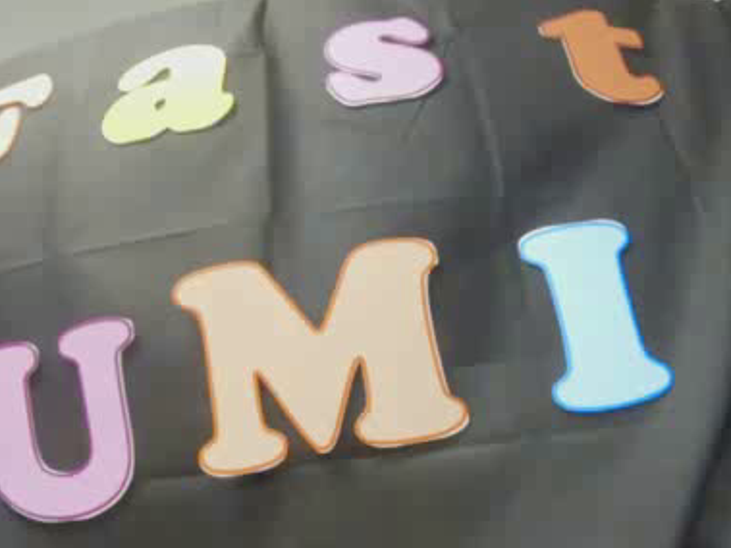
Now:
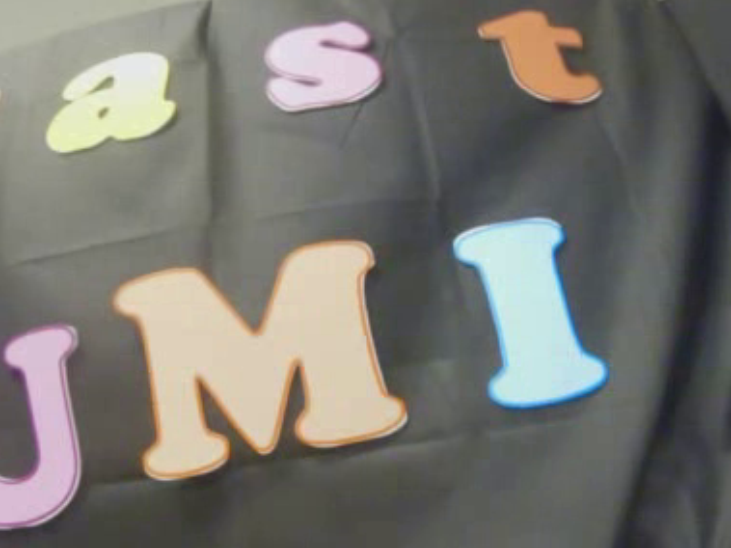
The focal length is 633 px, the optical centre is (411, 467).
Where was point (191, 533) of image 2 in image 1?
[246, 531]
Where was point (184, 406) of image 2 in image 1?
[242, 402]
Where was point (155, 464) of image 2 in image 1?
[211, 460]
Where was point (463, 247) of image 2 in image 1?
[528, 248]
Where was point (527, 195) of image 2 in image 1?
[592, 196]
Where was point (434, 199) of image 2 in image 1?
[498, 198]
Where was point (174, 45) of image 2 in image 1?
[230, 38]
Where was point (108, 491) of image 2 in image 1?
[162, 486]
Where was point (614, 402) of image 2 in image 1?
[678, 408]
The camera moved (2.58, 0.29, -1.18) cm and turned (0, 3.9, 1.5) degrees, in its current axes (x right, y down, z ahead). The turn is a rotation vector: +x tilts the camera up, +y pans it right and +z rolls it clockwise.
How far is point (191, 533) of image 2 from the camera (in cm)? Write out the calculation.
Same point in image 1: (246, 531)
Lens distortion: too large to triangulate
Estimated depth ≈ 85.9 cm
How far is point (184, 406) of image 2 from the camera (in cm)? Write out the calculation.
Same point in image 1: (242, 402)
Lens distortion: too large to triangulate
Estimated depth ≈ 85.0 cm
